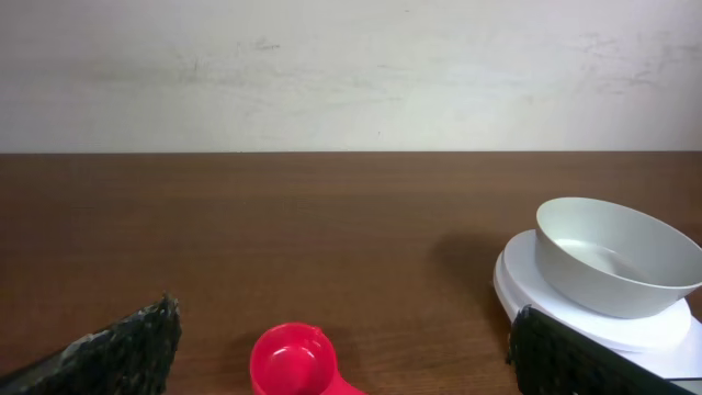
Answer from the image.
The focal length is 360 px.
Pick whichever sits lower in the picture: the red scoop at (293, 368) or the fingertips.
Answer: the red scoop at (293, 368)
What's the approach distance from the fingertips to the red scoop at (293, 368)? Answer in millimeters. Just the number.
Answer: 106
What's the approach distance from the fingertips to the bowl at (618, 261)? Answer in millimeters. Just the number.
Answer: 197
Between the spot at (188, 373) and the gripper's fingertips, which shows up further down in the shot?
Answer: the spot at (188, 373)
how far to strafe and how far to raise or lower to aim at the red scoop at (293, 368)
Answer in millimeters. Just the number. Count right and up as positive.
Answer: -42, -152
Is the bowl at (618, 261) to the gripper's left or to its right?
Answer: right
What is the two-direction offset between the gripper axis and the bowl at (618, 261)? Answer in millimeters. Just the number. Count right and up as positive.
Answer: 247, -124
